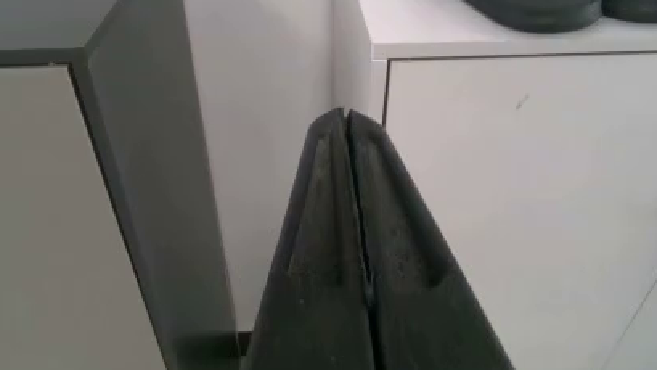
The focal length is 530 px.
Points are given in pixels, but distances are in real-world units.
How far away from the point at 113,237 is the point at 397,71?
0.18 metres

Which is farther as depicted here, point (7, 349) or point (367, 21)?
point (7, 349)

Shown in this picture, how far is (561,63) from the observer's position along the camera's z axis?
0.762 ft

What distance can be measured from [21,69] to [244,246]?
418mm

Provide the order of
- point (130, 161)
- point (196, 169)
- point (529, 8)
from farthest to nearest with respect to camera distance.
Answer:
point (196, 169) → point (130, 161) → point (529, 8)

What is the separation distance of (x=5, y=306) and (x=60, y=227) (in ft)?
0.30

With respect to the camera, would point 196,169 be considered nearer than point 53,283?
No

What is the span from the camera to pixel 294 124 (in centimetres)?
50.5

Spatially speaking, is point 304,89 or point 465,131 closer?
point 465,131

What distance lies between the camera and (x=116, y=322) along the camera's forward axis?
350mm

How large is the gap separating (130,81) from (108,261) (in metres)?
0.11

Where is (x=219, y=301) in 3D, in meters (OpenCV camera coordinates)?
(-0.120, 0.127, 0.579)

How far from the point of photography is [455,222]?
0.30 meters

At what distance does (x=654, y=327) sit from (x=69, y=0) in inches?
16.90

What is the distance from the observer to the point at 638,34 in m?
0.23

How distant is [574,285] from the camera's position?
34.2cm

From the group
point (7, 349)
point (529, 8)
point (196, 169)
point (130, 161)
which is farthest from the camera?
point (196, 169)

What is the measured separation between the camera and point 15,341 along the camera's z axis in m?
0.36

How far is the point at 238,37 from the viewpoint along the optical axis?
0.44 meters

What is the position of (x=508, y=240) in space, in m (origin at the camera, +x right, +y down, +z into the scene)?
(0.103, 0.031, 0.308)

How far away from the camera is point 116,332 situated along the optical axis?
0.36 meters

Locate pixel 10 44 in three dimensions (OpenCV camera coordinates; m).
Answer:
(-0.143, -0.063, 0.225)

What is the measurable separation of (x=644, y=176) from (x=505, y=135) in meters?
0.09
